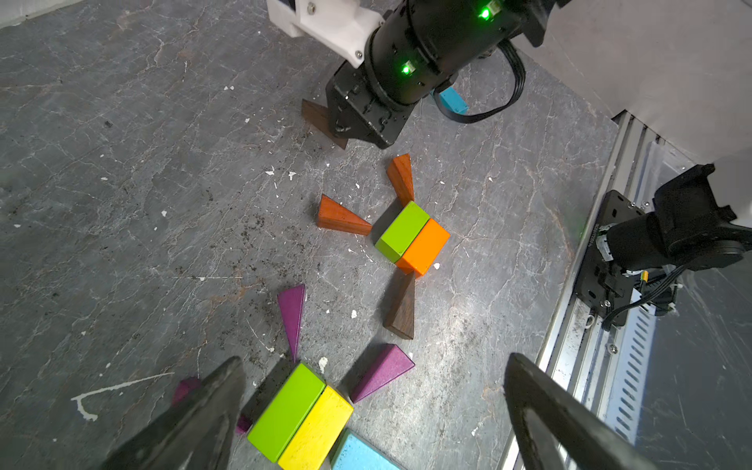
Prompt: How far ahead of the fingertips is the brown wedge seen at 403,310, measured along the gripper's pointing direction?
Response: about 13.2 centimeters

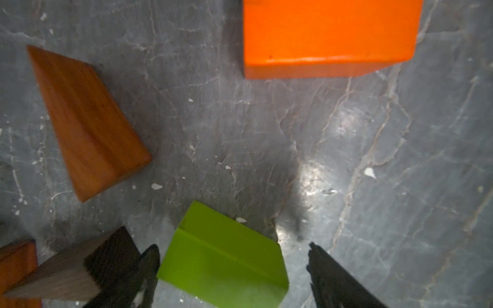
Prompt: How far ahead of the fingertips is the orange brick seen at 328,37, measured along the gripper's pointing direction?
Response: about 1.3 centimeters

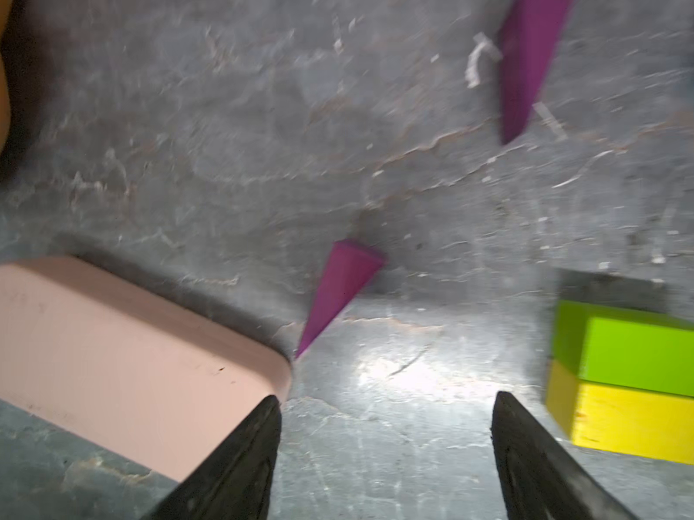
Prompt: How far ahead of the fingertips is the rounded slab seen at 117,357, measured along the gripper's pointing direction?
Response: about 4.5 centimeters

